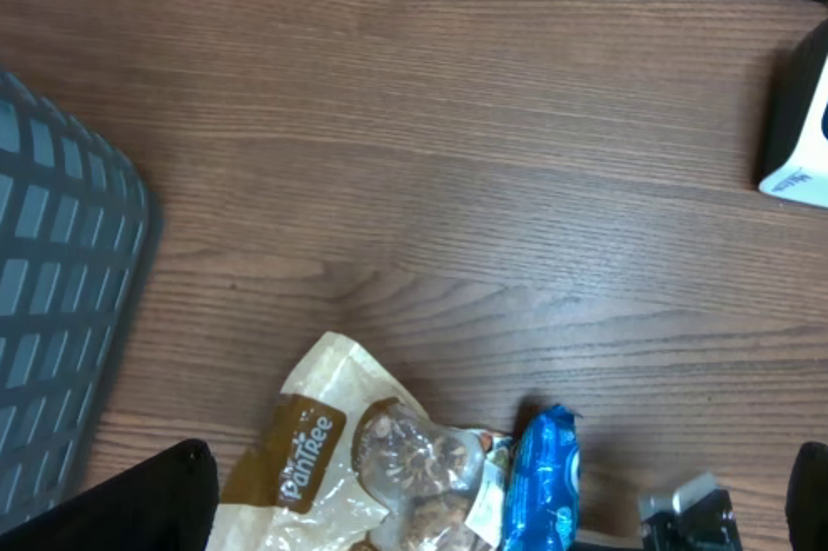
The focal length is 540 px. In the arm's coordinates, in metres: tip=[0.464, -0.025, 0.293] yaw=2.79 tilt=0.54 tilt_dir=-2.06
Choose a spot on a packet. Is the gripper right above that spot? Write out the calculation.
Packet: pixel (364, 493)
Going straight down, the gripper lands at: (458, 358)
Error right in the picture ≈ -0.060 m
Error up in the picture ≈ -0.084 m
Picture right, in the arm's axes = (cos(yaw), sin(yaw)) = (cos(2.79), sin(2.79)) = (-0.939, 0.344)
Picture up, in the arm's axes = (-sin(yaw), cos(yaw)) = (-0.344, -0.939)
Move = error right × picture right + error up × picture up = -0.060 × (-0.939, 0.344) + (-0.084) × (-0.344, -0.939) = (0.085, 0.058) m
Target = tip + move = (0.464, -0.025) + (0.085, 0.058) = (0.549, 0.033) m
Length of the move = √(0.085² + 0.058²) = 0.103 m
Lined up (within 0.02 m)? 0.103 ≥ 0.02, so no
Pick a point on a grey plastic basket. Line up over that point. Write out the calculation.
Grey plastic basket: pixel (60, 227)
Going straight down, the gripper lands at: (458, 358)
Error right in the picture ≈ -0.209 m
Error up in the picture ≈ 0.073 m
Picture right, in the arm's axes = (cos(yaw), sin(yaw)) = (cos(2.79), sin(2.79)) = (-0.939, 0.344)
Picture up, in the arm's axes = (-sin(yaw), cos(yaw)) = (-0.344, -0.939)
Move = error right × picture right + error up × picture up = -0.209 × (-0.939, 0.344) + 0.073 × (-0.344, -0.939) = (0.171, -0.140) m
Target = tip + move = (0.464, -0.025) + (0.171, -0.140) = (0.635, -0.165) m
Length of the move = √(0.171² + (-0.140)²) = 0.221 m
Lined up before moving (within 0.02 m)? 0.221 ≥ 0.02, so no
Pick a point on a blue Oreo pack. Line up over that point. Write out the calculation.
Blue Oreo pack: pixel (543, 488)
Going straight down, the gripper lands at: (458, 358)
Error right in the picture ≈ 0.054 m
Error up in the picture ≈ -0.081 m
Picture right, in the arm's axes = (cos(yaw), sin(yaw)) = (cos(2.79), sin(2.79)) = (-0.939, 0.344)
Picture up, in the arm's axes = (-sin(yaw), cos(yaw)) = (-0.344, -0.939)
Move = error right × picture right + error up × picture up = 0.054 × (-0.939, 0.344) + (-0.081) × (-0.344, -0.939) = (-0.023, 0.095) m
Target = tip + move = (0.464, -0.025) + (-0.023, 0.095) = (0.441, 0.070) m
Length of the move = √((-0.023)² + 0.095²) = 0.098 m
Lined up before moving (within 0.02 m)? 0.098 ≥ 0.02, so no
